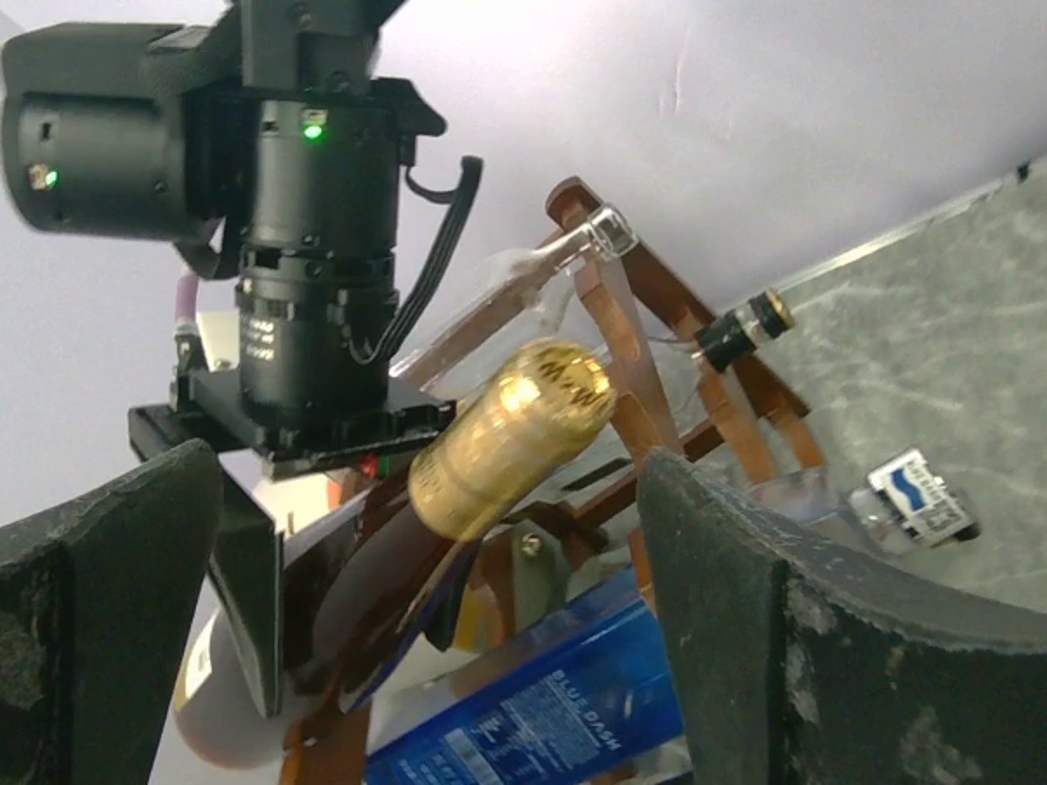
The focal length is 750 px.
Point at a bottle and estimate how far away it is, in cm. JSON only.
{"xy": [370, 577], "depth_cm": 24.1}
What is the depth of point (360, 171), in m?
0.25
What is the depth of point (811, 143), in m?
0.64
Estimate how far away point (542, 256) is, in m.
0.44
